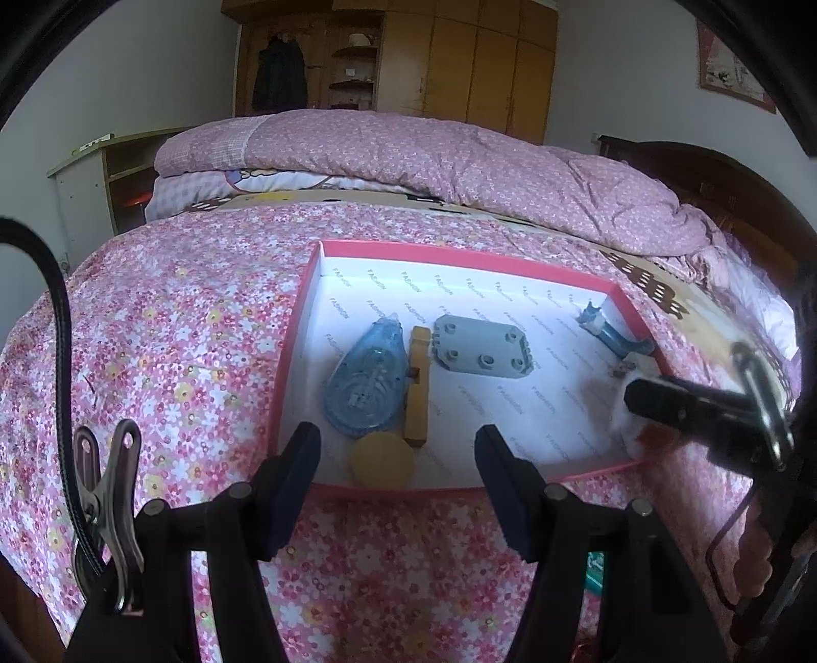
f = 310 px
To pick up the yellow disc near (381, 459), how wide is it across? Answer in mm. 31 millimetres
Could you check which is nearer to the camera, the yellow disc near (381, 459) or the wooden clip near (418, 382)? The yellow disc
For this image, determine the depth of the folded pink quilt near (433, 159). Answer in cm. 59.5 centimetres
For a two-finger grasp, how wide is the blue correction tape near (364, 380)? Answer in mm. 40 millimetres
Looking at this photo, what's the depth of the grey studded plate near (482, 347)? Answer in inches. 7.9 inches
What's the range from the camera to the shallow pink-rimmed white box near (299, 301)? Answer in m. 0.176 metres
